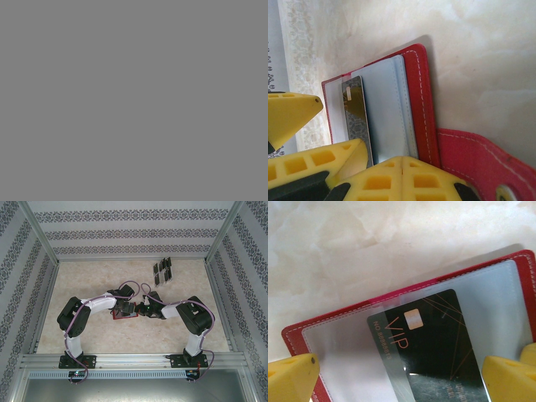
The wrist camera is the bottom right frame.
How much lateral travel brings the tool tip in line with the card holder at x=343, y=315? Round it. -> 4 cm to the left
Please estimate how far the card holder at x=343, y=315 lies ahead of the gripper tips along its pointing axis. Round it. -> 2 cm
